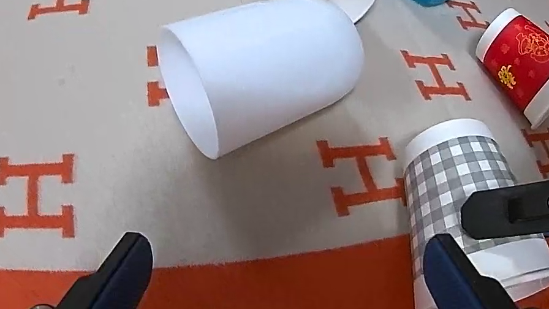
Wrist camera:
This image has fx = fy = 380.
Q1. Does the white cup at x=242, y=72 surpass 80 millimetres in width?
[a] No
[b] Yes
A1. a

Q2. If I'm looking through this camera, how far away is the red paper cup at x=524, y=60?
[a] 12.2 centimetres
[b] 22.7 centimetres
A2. b

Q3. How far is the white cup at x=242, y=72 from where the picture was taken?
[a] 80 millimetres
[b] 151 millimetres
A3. b

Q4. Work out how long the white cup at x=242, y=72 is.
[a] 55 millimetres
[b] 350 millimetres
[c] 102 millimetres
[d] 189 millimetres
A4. c

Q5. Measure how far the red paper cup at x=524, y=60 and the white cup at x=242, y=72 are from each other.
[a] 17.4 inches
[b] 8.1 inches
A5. b

